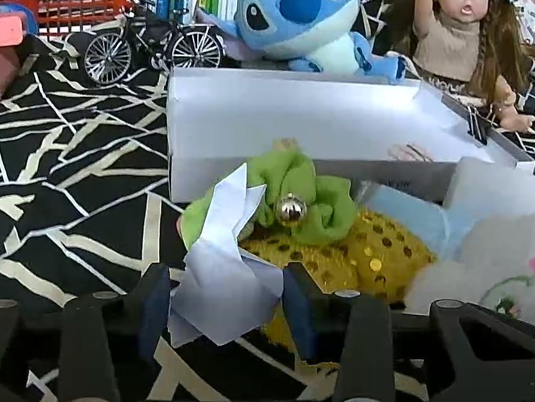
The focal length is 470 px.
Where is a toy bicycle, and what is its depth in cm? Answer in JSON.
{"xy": [146, 39], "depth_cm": 55.2}
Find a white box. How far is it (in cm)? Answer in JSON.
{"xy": [223, 115], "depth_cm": 44.9}
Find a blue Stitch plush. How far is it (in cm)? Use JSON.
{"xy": [299, 0], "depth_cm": 47.3}
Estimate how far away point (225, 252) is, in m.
0.152
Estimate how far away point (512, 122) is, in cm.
50.2
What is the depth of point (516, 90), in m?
0.508
